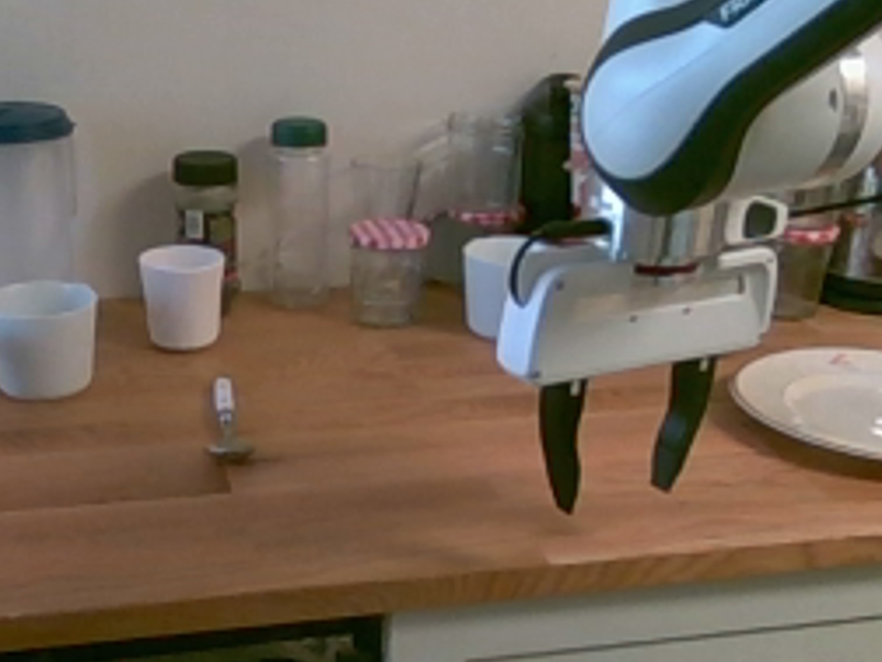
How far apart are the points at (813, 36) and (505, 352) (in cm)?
27.9
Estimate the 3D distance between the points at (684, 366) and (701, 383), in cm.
1.7
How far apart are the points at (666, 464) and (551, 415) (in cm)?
11.1
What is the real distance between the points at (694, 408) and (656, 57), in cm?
30.8
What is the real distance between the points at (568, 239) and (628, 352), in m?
0.09
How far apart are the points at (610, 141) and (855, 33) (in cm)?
12.7
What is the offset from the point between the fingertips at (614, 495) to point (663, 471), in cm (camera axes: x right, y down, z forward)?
3.7, -1.6, 1.3
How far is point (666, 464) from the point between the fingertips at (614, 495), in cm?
4.4
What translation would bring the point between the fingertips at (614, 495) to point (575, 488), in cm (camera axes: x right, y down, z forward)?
-3.4, -0.5, -3.5
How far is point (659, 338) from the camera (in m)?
0.88
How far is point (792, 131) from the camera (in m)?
0.71
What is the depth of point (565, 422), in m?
0.88
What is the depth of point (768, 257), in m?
0.89
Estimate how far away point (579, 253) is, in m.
0.85
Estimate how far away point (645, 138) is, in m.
0.69
